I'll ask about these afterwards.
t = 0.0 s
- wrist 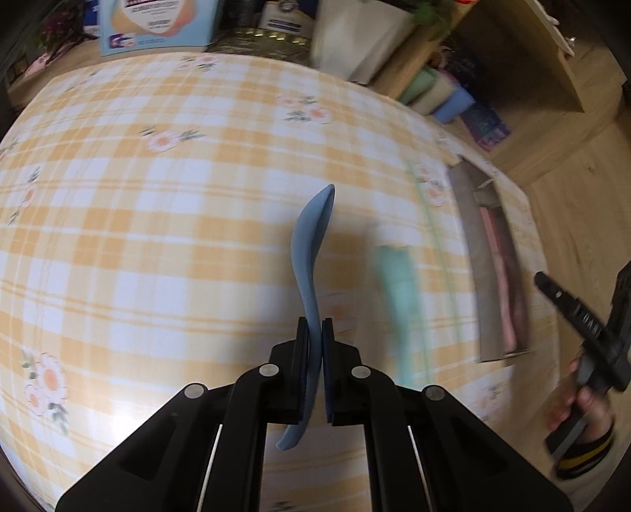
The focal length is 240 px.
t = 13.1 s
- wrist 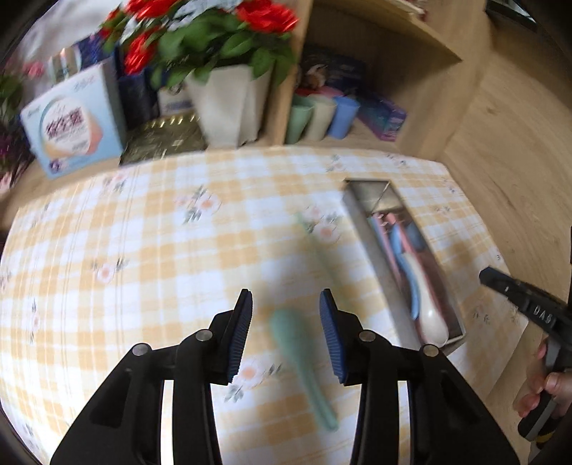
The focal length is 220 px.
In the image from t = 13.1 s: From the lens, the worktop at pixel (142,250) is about 24.3 cm away.
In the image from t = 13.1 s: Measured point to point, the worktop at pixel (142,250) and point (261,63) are 29.5 cm apart.
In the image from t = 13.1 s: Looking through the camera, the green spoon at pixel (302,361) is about 20.3 cm away.
